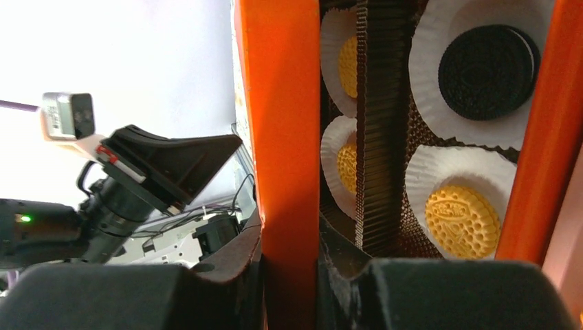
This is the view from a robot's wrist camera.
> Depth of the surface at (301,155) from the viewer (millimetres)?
92 millimetres
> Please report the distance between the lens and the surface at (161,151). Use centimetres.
29.6 centimetres
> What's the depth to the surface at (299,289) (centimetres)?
10.5 centimetres
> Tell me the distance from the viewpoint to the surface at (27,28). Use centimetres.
48.0 centimetres
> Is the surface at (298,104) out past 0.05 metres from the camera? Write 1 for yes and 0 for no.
1
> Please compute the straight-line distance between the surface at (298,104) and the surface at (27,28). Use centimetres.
62.3 centimetres
